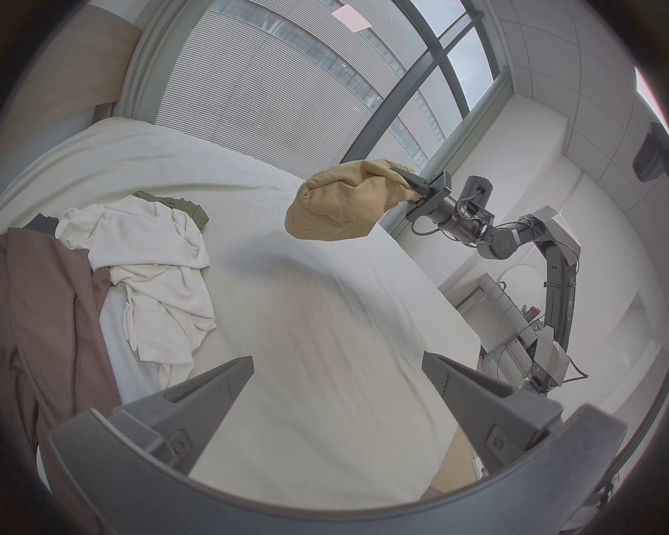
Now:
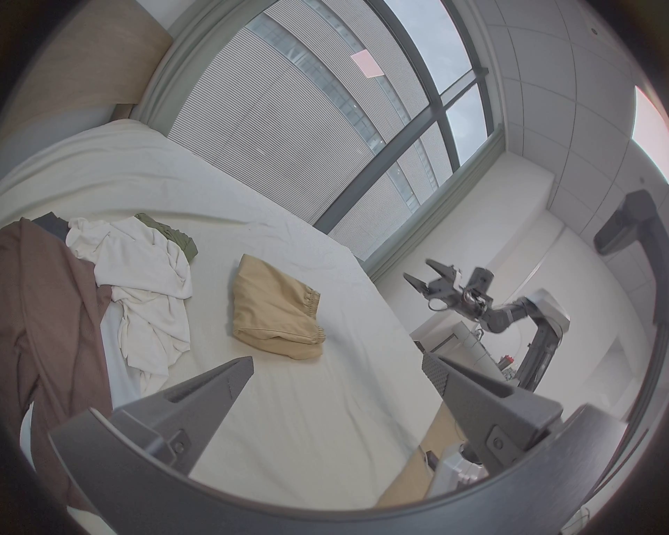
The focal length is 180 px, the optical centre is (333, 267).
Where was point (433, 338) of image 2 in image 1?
[459, 291]
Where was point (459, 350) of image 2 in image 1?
[485, 303]
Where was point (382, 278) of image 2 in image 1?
[402, 235]
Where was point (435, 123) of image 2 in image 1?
[437, 68]
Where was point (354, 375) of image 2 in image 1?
[398, 332]
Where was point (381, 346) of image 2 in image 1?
[416, 300]
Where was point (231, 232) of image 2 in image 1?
[242, 198]
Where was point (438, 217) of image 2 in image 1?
[453, 166]
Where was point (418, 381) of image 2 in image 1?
[456, 335]
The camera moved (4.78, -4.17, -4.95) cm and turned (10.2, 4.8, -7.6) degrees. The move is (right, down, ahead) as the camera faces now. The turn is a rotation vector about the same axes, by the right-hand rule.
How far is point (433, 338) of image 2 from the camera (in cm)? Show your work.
Same point in image 1: (459, 291)
Lens distortion: too large to triangulate
Estimated depth ≈ 209.9 cm
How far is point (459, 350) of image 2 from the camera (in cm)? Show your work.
Same point in image 1: (485, 303)
Lens distortion: too large to triangulate
Estimated depth ≈ 187.2 cm
